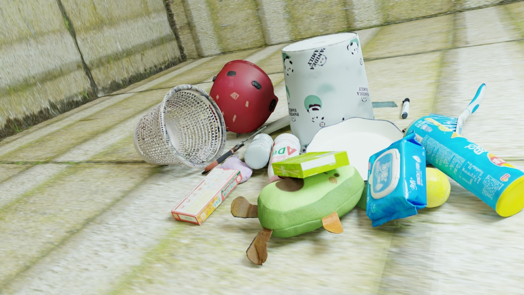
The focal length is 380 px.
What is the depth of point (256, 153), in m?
0.895
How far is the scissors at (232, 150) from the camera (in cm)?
94.8
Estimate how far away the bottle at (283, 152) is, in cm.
83.7
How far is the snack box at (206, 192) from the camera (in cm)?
80.8
